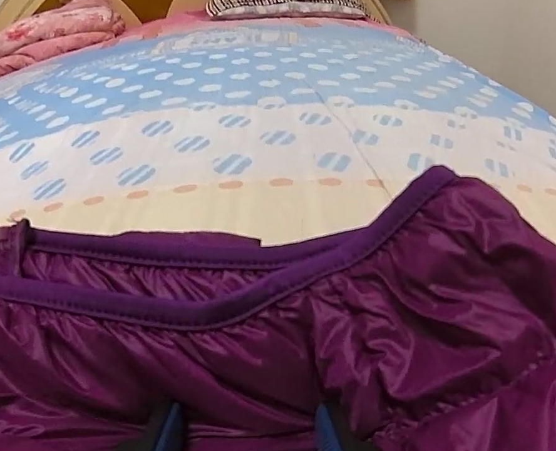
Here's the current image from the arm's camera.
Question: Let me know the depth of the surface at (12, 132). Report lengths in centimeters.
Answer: Roughly 39.7 centimeters

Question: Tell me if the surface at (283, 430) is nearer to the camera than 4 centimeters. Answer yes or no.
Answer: No

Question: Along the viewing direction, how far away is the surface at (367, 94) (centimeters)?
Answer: Roughly 41.2 centimeters

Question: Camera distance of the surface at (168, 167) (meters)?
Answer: Roughly 0.271 meters

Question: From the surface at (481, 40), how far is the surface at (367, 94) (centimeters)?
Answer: Roughly 158.2 centimeters

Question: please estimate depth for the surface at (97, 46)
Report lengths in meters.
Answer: Roughly 0.969 meters

